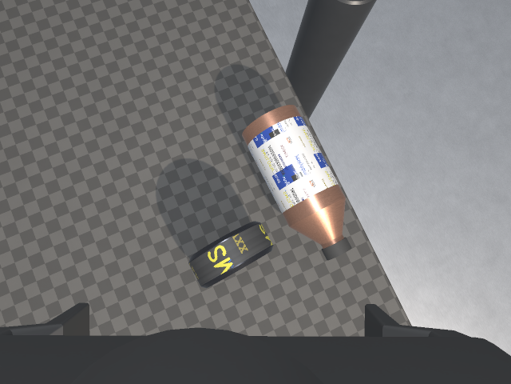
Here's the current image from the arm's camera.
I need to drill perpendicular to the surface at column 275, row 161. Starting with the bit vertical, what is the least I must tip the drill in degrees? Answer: 38°
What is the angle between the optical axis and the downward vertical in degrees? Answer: 12°
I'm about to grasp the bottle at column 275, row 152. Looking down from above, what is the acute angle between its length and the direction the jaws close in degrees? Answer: 63°
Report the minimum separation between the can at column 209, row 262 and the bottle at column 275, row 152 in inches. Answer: 1 in
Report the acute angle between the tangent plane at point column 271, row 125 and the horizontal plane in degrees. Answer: 16°
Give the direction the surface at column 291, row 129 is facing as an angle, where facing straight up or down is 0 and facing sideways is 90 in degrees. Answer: 13°
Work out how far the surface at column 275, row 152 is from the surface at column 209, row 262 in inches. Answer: 5 in
